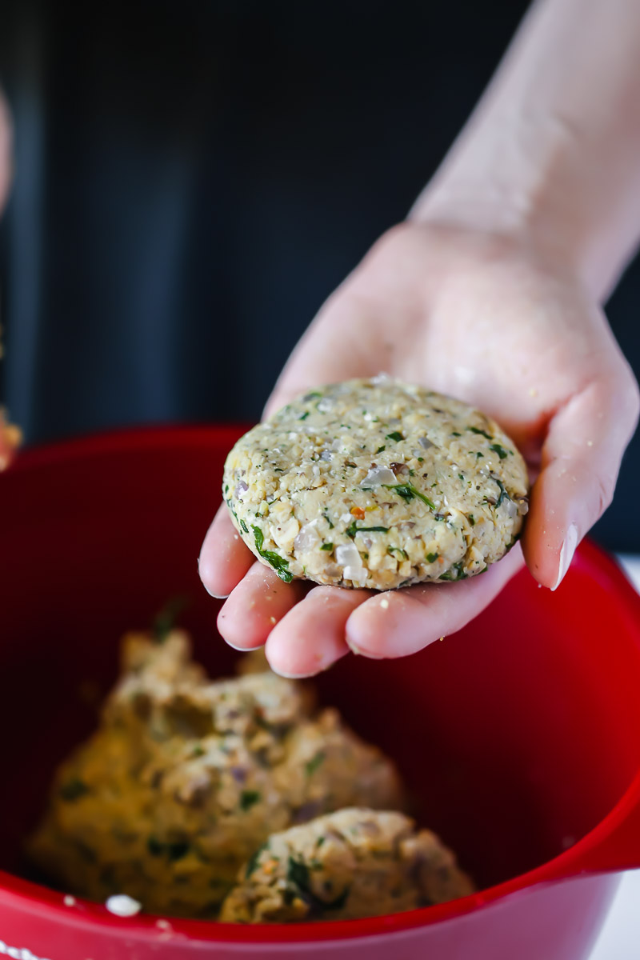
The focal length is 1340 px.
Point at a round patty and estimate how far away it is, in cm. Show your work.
Location: (375, 488)
Edges: (222, 485), (528, 488)
Span in the image = sqrt((528 - 222)^2 + (488 - 485)^2) = 306 px
Physical span ≈ 8.8 cm
Depth = focal length * physical span / span in the image = 1340 * 8.8 / 306 = 38.5 cm
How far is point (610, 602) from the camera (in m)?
0.431
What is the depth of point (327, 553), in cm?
36.9
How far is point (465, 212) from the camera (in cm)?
54.1
